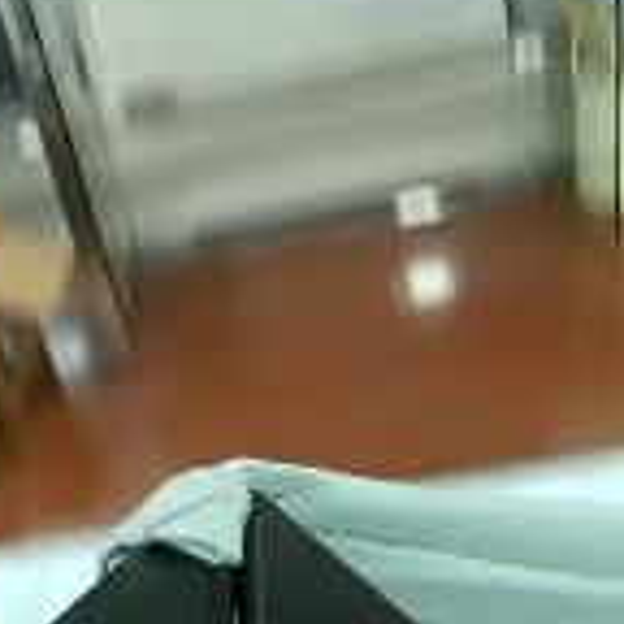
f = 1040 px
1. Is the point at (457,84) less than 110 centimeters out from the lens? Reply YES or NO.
NO
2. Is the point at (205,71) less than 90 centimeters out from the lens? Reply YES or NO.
NO
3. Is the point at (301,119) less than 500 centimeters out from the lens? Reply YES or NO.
YES
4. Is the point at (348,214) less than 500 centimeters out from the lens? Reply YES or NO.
YES
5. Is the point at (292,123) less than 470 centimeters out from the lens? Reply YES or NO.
YES
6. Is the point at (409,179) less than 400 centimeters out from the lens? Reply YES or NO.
YES
